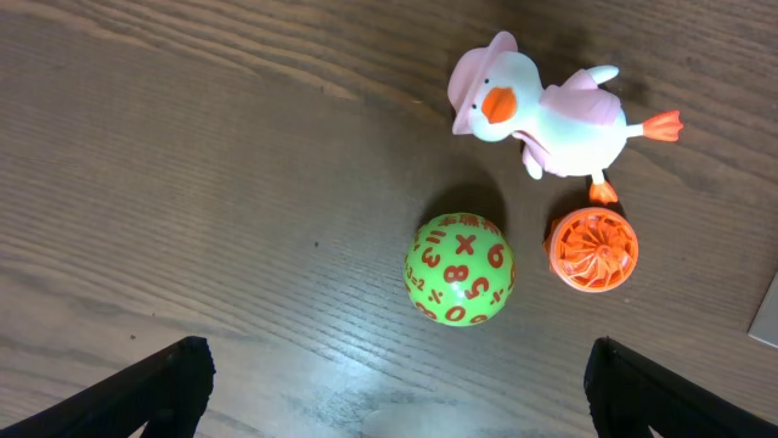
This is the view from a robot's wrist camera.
- Looking at the gripper camera image, is the green ball narrower than 0.035 metres? Write 1 for yes and 0 for no.
- 0
- Keeping the green ball where it is, which way must the orange ribbed wheel be moved to reach it, right or left?
- Left.
- Is the orange ribbed wheel too broad to fit between fingers with a 0.03 metres opening? Write 1 for yes and 0 for no.
- 1
